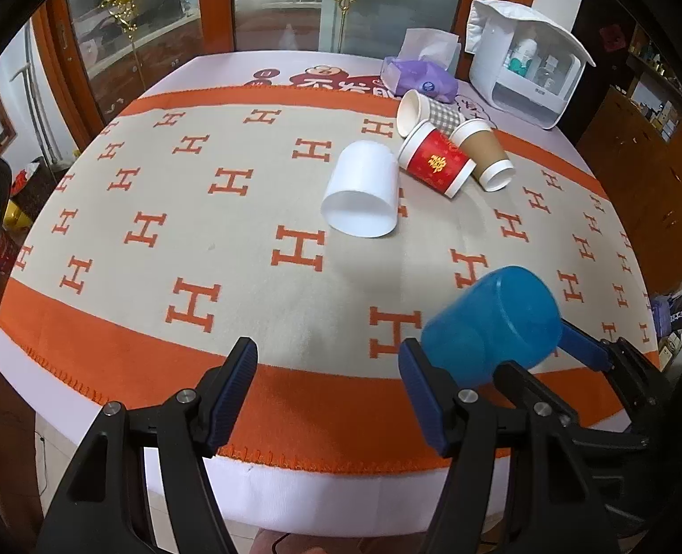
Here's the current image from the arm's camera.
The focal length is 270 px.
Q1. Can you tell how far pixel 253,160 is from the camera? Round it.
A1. 0.31 metres

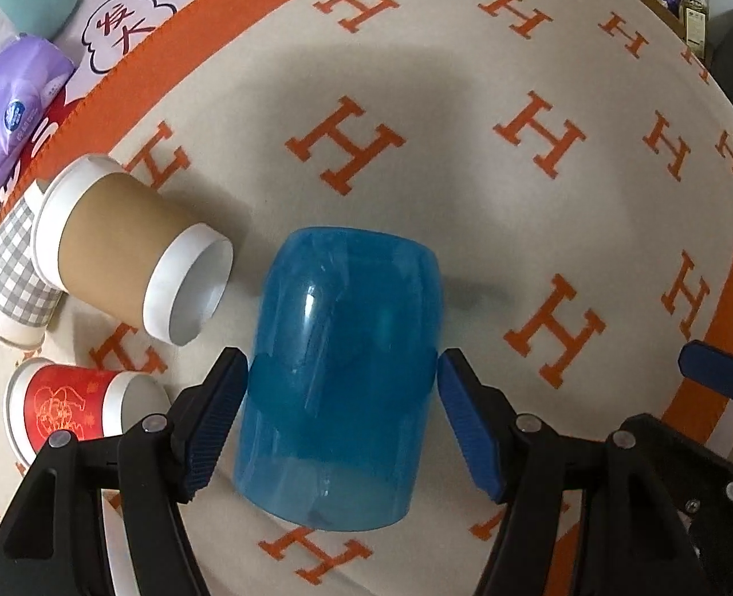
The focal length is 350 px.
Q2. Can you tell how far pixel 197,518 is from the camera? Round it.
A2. 0.17 metres

